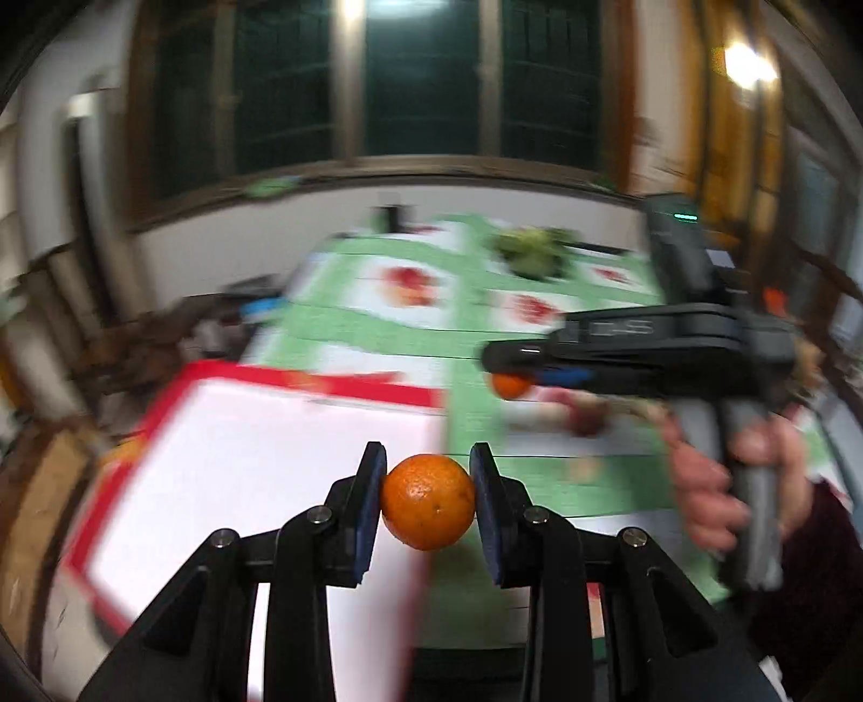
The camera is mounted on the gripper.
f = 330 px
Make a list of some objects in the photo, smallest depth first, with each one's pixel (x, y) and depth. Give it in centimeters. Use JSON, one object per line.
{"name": "white board with red border", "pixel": [246, 450], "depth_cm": 24.3}
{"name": "small black object", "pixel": [393, 215], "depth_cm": 59.4}
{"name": "small black object", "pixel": [264, 287], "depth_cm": 119.6}

